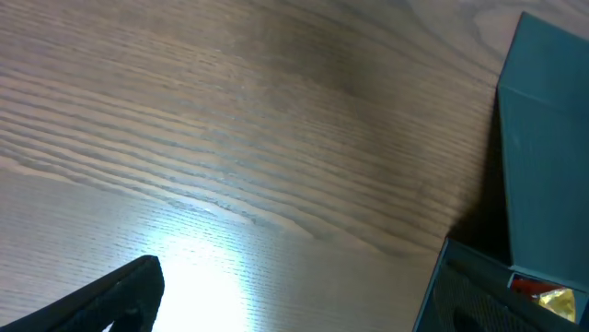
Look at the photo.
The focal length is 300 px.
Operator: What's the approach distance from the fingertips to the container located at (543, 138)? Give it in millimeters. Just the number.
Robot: 208
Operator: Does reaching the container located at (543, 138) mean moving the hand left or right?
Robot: right
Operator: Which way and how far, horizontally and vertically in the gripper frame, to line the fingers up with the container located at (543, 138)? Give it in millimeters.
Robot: right: 247, down: 33
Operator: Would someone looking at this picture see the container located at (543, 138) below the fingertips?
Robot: no
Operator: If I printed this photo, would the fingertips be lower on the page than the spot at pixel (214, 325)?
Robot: no
